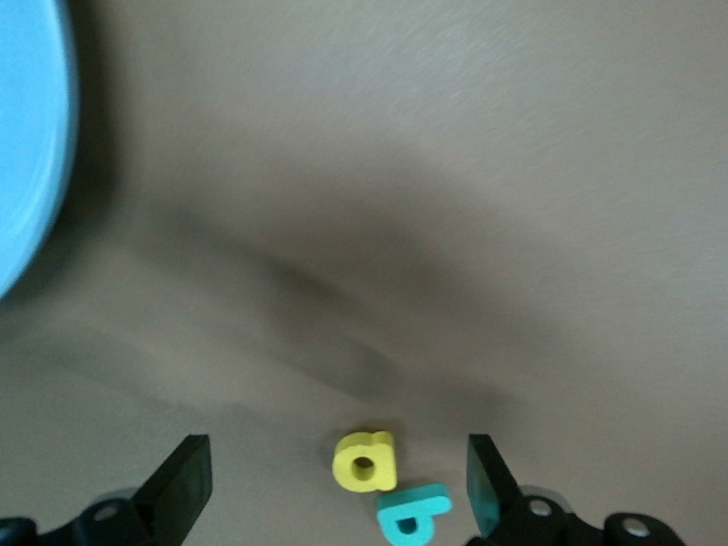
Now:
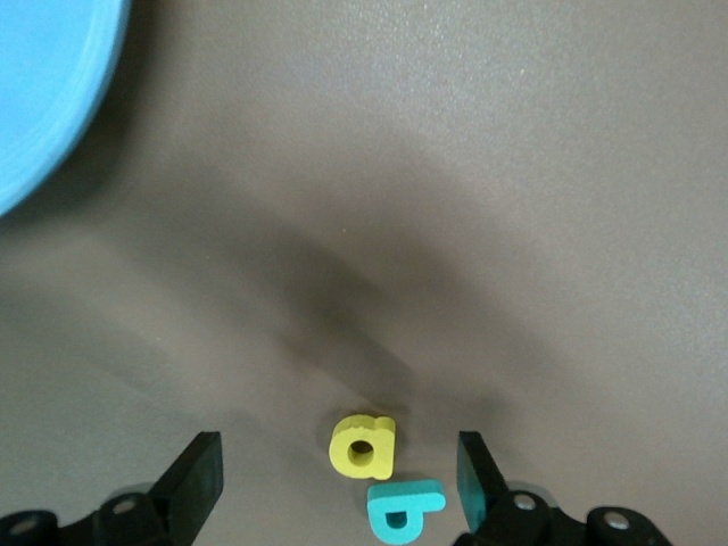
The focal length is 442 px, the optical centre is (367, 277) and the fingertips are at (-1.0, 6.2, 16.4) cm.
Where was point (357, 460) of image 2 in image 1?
[362, 474]
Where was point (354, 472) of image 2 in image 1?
[359, 487]
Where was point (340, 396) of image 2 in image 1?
[338, 416]
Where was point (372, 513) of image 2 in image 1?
[383, 522]
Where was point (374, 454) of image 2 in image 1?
[376, 468]
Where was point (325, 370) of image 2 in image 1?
[322, 391]
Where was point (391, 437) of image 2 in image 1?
[390, 450]
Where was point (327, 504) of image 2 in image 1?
[338, 517]
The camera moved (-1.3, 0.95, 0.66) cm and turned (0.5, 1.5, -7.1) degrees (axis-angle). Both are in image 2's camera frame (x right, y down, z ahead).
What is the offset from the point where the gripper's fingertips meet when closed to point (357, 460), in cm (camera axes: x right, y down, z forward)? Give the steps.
Match in image 1: (362, 474)
Lens distortion: small
With the camera's turn undone = (362, 474) rotated by (-0.5, -1.5, 7.1) degrees = (326, 476)
Shift in x = 326 - 357 = -31 px
Pixels from centre = 326 - 367 = -41 px
Depth = (focal length * move right - pixels from centre * move ahead) / shift = (442 * (-1.3) - (-41) * 0.66) / (-31) = (-574.6 - (-27.06)) / (-31) = -547.54 / (-31) = 17.7 cm
Right of the camera = (x - centre x) * depth / focal length = (357 - 367) * 17.7 / 442 = -0.4 cm
Down from the camera = (y - centre y) * depth / focal length = (460 - 277) * 17.7 / 442 = 7.3 cm
Offset = (right, down, depth) - fingertips = (-0.4, 7.3, 17.7) - (-1.0, 6.2, 16.4) = (0.6, 1.1, 1.3) cm
Is that point where the fingertips would close? maybe
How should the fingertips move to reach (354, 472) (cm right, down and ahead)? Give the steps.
Match in image 1: (359, 487)
Lens distortion: small
With the camera's turn undone = (359, 487) rotated by (-0.5, -1.5, 7.1) degrees = (321, 489)
Shift in x = 321 - 354 = -33 px
Pixels from centre = 321 - 367 = -46 px
Depth = (focal length * move right - pixels from centre * move ahead) / shift = (442 * (-1.3) - (-46) * 0.66) / (-33) = (-574.6 - (-30.36)) / (-33) = -544.24 / (-33) = 16.5 cm
Right of the camera = (x - centre x) * depth / focal length = (354 - 367) * 16.5 / 442 = -0.5 cm
Down from the camera = (y - centre y) * depth / focal length = (472 - 277) * 16.5 / 442 = 7.3 cm
Offset = (right, down, depth) - fingertips = (-0.5, 7.3, 16.5) - (-1.0, 6.2, 16.4) = (0.5, 1.1, 0.1) cm
Is that point where the fingertips would close? maybe
